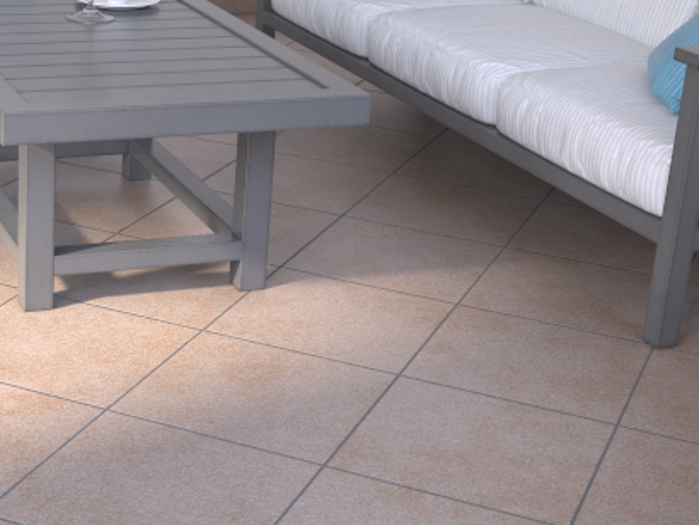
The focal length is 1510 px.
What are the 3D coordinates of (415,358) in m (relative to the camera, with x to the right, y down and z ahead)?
(0.12, 0.18, 2.91)

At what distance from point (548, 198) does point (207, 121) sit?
1.41 m

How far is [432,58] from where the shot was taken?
3.75m

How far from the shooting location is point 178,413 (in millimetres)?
2603

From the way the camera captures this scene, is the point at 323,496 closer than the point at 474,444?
Yes

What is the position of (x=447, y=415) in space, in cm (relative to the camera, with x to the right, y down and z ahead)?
(17, 27, 269)

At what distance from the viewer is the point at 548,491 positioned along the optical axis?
247 centimetres

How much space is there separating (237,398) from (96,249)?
513 mm

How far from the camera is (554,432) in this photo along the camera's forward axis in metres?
2.67

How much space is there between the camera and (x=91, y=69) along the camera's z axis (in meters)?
2.92

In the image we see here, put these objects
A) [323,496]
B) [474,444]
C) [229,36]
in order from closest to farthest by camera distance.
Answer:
1. [323,496]
2. [474,444]
3. [229,36]

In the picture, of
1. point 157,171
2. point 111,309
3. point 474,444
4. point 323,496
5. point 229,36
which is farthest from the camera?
point 157,171

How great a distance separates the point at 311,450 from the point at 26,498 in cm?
49

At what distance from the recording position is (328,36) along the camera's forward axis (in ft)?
14.0

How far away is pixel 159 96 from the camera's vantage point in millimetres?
2766

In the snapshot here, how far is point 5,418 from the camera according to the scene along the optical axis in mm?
2524

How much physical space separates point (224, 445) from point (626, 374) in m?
0.84

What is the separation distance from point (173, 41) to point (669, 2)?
4.22 ft

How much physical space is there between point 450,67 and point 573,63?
0.94ft

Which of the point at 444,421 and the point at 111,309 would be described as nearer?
the point at 444,421

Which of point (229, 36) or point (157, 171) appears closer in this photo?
point (229, 36)

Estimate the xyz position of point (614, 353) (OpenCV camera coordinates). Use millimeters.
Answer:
(512, 177, 3014)

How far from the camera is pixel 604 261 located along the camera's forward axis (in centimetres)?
351
